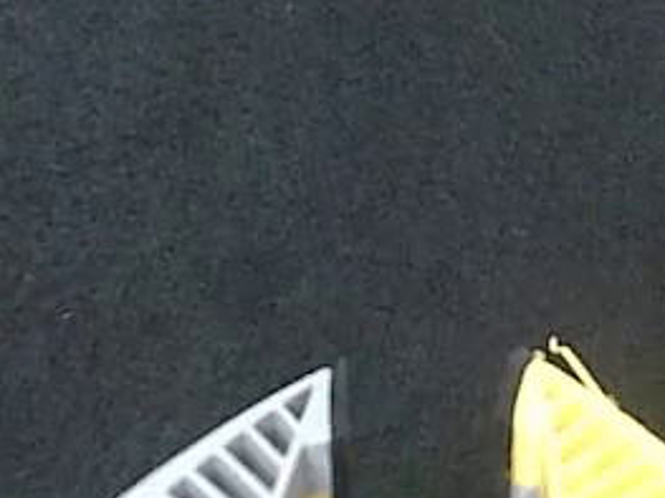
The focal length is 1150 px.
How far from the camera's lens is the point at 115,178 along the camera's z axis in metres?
0.216

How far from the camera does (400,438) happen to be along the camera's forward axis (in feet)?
0.671

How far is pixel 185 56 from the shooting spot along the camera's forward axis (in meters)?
0.230

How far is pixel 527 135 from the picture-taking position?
236 mm

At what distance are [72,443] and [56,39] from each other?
0.080m

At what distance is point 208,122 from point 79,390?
58 mm

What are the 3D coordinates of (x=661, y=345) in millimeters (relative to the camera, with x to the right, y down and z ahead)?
(64, 19, 221)

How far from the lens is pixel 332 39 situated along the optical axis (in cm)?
23.8

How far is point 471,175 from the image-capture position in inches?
9.04

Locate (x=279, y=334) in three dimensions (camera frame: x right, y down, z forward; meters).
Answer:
(-0.010, 0.015, 0.209)

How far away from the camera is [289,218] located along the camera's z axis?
0.718ft

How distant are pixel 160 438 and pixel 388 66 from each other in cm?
9.0

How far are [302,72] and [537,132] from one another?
0.050m

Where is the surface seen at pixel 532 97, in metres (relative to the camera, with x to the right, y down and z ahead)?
(0.042, -0.032, 0.240)

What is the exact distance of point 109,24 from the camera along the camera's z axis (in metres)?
0.230

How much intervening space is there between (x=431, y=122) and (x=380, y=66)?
1.6 centimetres

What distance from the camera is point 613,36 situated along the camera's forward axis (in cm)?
25.1
